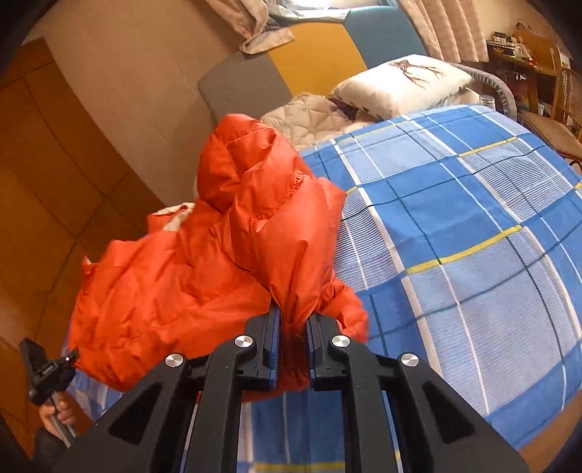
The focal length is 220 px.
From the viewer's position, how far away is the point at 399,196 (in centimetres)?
25.6

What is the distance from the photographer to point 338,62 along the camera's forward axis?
0.73 m

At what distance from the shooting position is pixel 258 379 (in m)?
0.07

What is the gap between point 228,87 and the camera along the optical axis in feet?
2.83

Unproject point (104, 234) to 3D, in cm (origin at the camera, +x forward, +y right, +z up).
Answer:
(104.2, -117.4, 5.2)

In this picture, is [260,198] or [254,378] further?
[260,198]

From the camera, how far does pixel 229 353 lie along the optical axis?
70mm

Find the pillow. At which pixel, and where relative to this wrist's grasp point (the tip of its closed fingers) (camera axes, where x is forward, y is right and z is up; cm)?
[404,84], offset (37.0, 34.6, 52.4)

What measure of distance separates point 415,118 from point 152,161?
1684 millimetres

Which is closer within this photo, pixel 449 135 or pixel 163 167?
pixel 449 135

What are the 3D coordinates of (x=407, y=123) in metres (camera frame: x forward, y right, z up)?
(0.351, 0.226, 0.233)

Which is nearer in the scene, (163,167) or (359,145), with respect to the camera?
(359,145)

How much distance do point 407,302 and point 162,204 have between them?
1.93 meters

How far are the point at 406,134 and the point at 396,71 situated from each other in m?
0.46

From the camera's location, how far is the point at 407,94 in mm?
489

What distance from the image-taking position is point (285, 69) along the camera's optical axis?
751 millimetres

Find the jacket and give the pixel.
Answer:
(204, 269)

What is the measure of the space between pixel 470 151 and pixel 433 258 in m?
0.21

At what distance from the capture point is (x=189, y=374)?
0.06 m
